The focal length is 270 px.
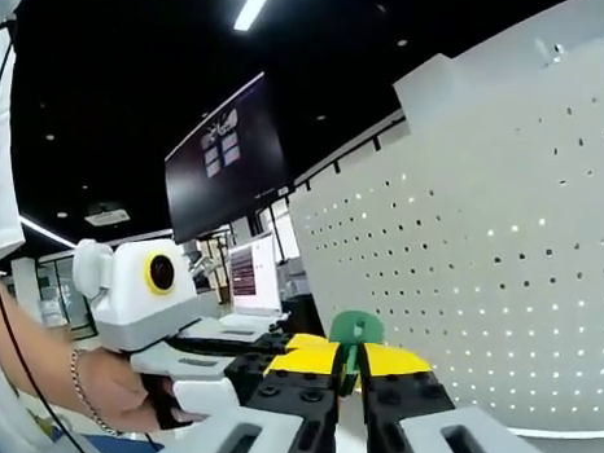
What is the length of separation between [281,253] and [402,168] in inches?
205.16

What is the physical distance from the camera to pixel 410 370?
0.251ft

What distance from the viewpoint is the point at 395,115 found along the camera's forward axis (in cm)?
334.7

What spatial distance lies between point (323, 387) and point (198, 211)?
87.6 centimetres

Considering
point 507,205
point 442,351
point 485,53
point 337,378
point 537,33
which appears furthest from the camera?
point 485,53

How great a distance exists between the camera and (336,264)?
1.348 feet

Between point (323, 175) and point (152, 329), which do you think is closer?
point (152, 329)

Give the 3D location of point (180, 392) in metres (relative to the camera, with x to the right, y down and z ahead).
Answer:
(-0.066, 0.084, 0.112)

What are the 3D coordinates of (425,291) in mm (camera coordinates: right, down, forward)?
(135, 75, 277)

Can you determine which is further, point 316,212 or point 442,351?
point 316,212

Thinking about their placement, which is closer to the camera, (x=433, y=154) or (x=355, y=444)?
(x=433, y=154)

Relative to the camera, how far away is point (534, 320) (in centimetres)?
16.8

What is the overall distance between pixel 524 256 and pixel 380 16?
104.90 inches

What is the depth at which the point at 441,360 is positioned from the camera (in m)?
0.269

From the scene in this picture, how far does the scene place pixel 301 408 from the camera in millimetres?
61

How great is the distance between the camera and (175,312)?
6.75 inches

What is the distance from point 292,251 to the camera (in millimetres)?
5160

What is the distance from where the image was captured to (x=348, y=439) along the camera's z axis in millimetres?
309

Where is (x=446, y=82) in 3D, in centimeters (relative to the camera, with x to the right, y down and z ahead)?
(143.4, -149.8, 224.2)

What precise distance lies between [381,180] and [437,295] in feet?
0.477

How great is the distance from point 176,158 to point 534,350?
1.103m

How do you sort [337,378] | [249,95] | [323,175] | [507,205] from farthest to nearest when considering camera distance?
1. [323,175]
2. [249,95]
3. [507,205]
4. [337,378]

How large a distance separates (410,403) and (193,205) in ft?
3.027
